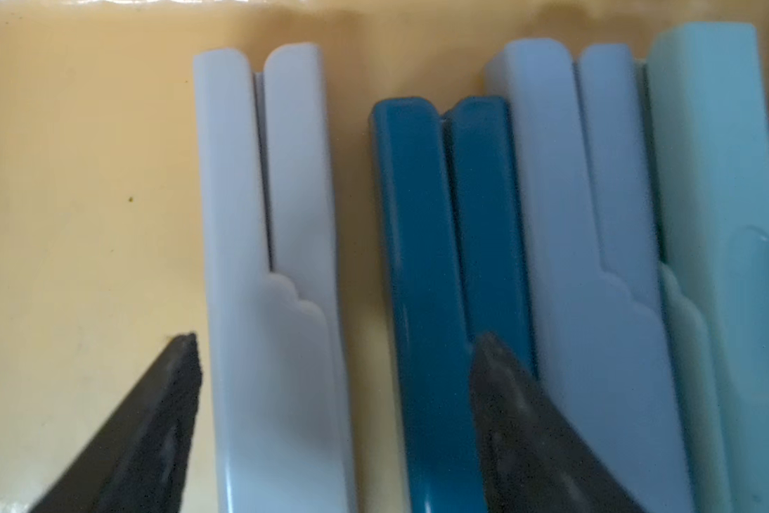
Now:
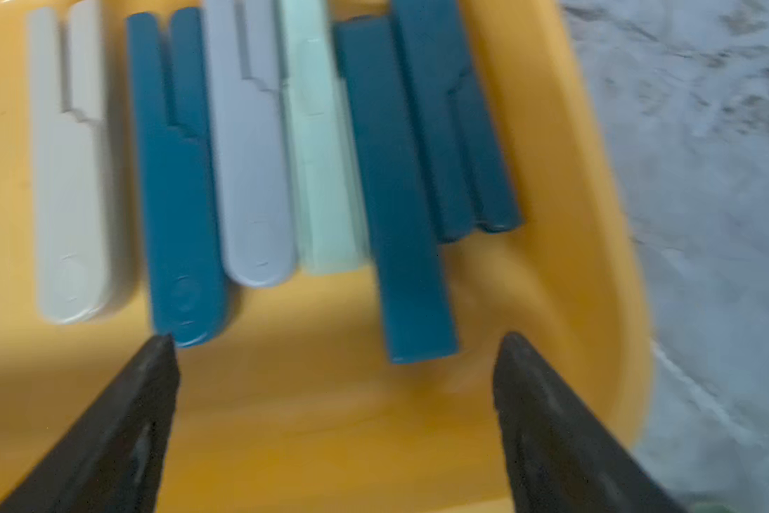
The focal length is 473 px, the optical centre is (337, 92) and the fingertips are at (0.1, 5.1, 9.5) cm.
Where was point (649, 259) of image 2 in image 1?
out of view
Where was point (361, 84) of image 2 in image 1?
out of view
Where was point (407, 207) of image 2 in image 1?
out of view
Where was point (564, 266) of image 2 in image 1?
out of view
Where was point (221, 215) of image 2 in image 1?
out of view
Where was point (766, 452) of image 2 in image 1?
out of view
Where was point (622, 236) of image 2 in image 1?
out of view
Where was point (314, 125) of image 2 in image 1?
out of view
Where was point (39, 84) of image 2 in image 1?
[226, 212]
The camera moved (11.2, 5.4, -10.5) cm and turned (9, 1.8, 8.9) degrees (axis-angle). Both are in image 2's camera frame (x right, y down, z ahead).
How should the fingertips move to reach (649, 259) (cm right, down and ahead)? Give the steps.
Match in image 1: out of view, so can't triangulate
Depth: about 21.1 cm
Right of the camera: about 14.0 cm
Down from the camera: about 7.0 cm
Offset = (right, down, depth) - fingertips = (14.0, 7.0, 21.1) - (0.1, 5.1, 9.5) = (13.9, 1.9, 11.6) cm
Would closing now pinch that exact spot? no
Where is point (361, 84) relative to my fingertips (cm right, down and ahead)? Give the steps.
Match in image 1: out of view, so can't triangulate
Depth: about 20.9 cm
Right of the camera = (x - centre x) * depth / focal length = (361 - 337) * 20.9 / 473 = 1.1 cm
Down from the camera = (y - centre y) * depth / focal length = (84 - 92) * 20.9 / 473 = -0.4 cm
Offset = (right, down, depth) - fingertips = (1.1, -0.4, 20.9) - (0.1, 5.1, 9.5) = (1.0, -5.5, 11.4) cm
Would closing now pinch that exact spot? no
